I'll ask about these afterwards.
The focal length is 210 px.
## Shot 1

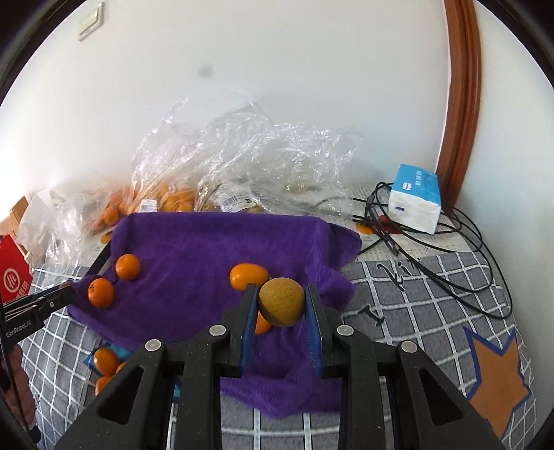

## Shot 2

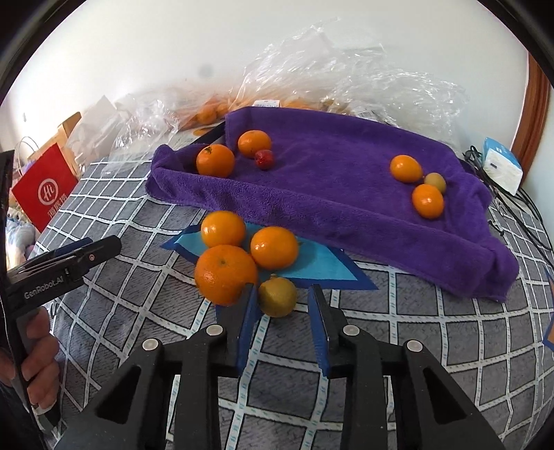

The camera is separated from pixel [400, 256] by 5 inches.
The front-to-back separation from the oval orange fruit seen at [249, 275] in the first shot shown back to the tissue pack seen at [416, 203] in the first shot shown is 2 inches.
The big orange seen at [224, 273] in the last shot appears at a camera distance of 5 inches.
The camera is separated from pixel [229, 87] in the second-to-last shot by 12 inches.
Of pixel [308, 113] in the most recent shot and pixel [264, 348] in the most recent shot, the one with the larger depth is pixel [308, 113] in the most recent shot.
